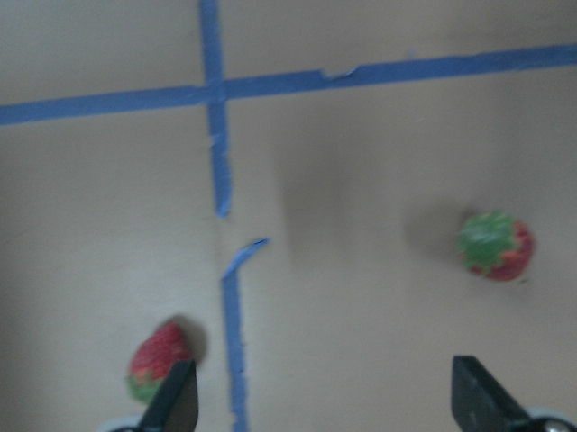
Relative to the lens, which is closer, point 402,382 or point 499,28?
point 499,28

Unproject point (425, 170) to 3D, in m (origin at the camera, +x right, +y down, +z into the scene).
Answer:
(0.067, -0.023, 0.208)

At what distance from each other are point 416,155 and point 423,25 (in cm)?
6.1

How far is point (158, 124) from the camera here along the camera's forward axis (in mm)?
211

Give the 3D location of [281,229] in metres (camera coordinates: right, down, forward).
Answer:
(-0.004, 0.006, 0.215)

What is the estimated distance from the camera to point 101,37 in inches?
8.13

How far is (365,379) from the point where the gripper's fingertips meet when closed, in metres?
0.07

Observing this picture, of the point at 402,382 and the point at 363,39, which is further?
the point at 402,382

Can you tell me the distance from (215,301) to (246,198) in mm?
57

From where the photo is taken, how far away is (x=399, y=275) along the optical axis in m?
0.21

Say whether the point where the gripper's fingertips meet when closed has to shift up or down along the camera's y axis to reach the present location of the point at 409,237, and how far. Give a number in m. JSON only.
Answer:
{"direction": "up", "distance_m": 0.048}

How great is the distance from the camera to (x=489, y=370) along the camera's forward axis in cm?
22.0

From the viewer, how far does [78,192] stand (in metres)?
0.22

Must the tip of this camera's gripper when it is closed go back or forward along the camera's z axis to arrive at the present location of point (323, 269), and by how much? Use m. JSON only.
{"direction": "forward", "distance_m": 0.056}

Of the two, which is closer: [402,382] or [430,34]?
[430,34]

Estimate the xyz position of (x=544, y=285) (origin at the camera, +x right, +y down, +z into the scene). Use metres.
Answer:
(0.130, 0.035, 0.213)

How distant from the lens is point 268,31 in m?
0.20

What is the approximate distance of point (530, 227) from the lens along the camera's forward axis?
20.9 cm

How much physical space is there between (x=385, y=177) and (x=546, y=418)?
126 millimetres

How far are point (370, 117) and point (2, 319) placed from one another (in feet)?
0.74

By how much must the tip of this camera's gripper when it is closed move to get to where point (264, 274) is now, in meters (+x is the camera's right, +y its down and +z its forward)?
(-0.025, -0.028, 0.058)

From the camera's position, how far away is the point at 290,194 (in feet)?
0.70

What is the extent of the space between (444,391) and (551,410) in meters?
0.06

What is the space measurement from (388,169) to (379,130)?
2.0 cm

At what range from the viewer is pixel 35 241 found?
22.2 cm
